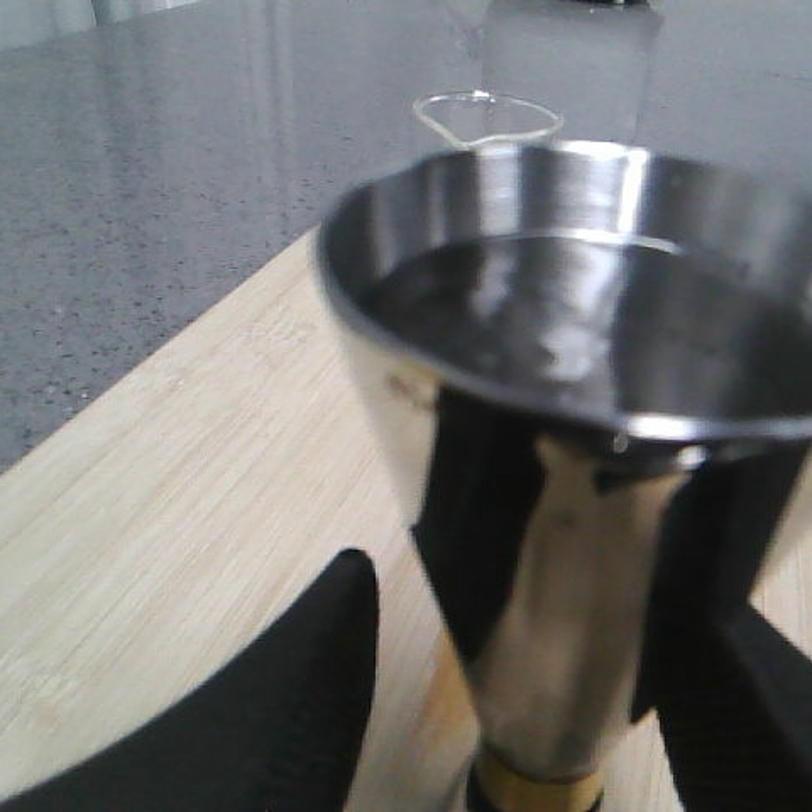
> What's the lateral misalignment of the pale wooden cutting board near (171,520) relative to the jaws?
Approximately 8.1cm to the left.
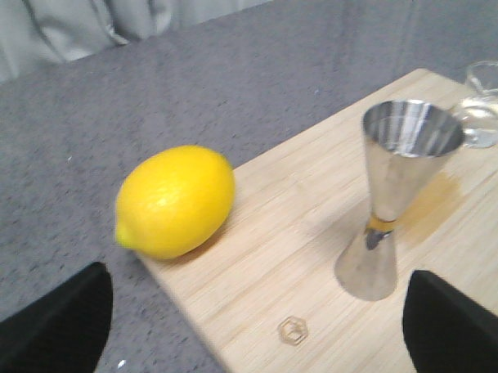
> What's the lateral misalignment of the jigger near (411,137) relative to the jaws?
Approximately 8.0cm to the right.
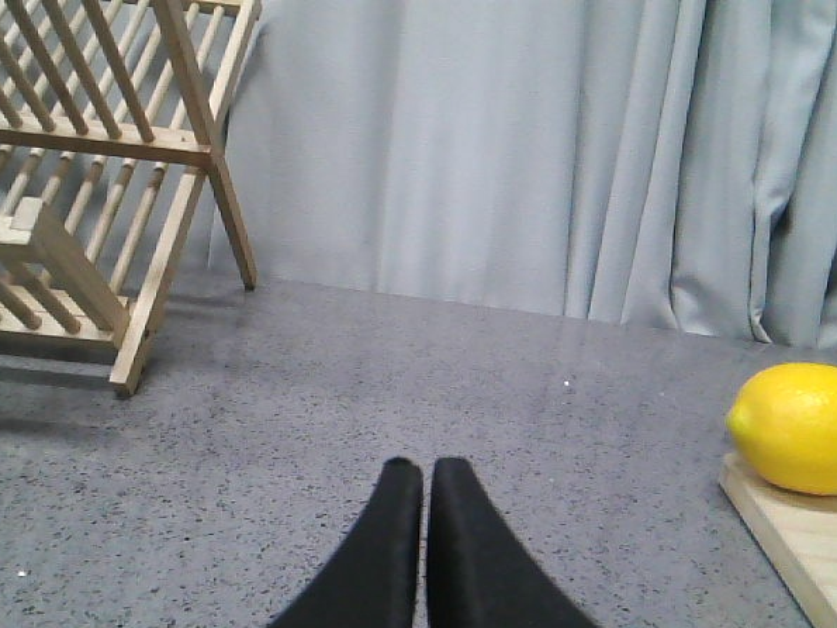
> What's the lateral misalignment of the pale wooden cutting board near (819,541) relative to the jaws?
Approximately 17.7cm to the right.
